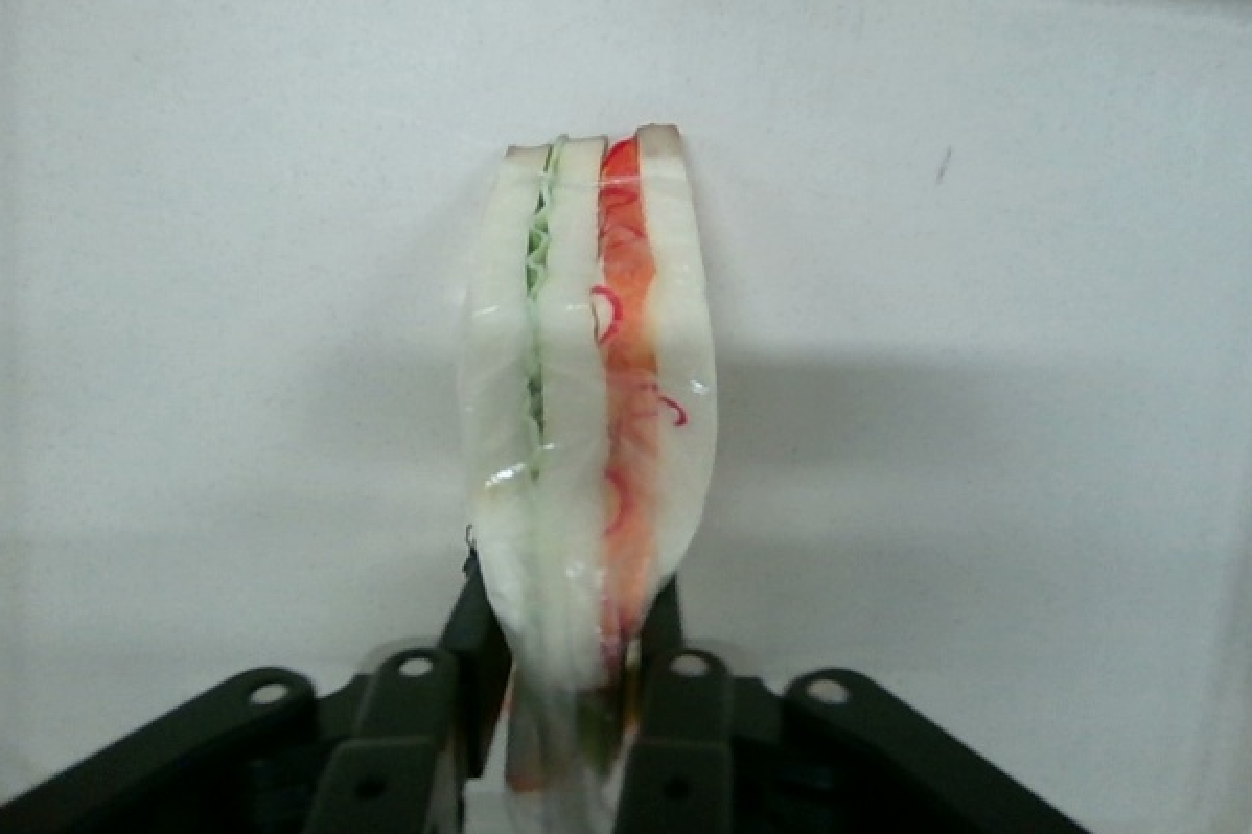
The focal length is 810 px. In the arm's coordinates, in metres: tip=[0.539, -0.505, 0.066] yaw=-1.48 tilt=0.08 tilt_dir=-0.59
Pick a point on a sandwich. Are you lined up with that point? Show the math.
Sandwich: at (586, 419)
Spot straight below the gripper: (579, 602)
Gap right in the picture ~ 0.003 m
Gap up in the picture ~ 0.041 m
Picture right, in the arm's axes = (cos(yaw), sin(yaw)) = (cos(-1.48), sin(-1.48)) = (0.091, -0.996)
Picture up, in the arm's axes = (-sin(yaw), cos(yaw)) = (0.996, 0.091)
Move = gap right * picture right + gap up * picture up = 0.003 * (0.091, -0.996) + 0.041 * (0.996, 0.091) = (0.041, 0.001) m
Target = tip + move = (0.539, -0.505) + (0.041, 0.001) = (0.580, -0.504) m
Distance to move = sqrt(0.041**2 + 0.001**2) = 0.041 m
Lined up (within 0.02 m)? 0.041 >= 0.02, so no
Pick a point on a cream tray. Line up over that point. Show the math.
Cream tray: at (1010, 249)
Spot straight below the gripper: (579, 602)
Gap right in the picture ~ 0.118 m
Gap up in the picture ~ 0.071 m
Picture right, in the arm's axes = (cos(yaw), sin(yaw)) = (cos(-1.48), sin(-1.48)) = (0.091, -0.996)
Picture up, in the arm's axes = (-sin(yaw), cos(yaw)) = (0.996, 0.091)
Move = gap right * picture right + gap up * picture up = 0.118 * (0.091, -0.996) + 0.071 * (0.996, 0.091) = (0.081, -0.111) m
Target = tip + move = (0.539, -0.505) + (0.081, -0.111) = (0.620, -0.616) m
Distance to move = sqrt(0.081**2 + (-0.111)**2) = 0.137 m
Already lined up (within 0.02 m)? 0.137 >= 0.02, so no
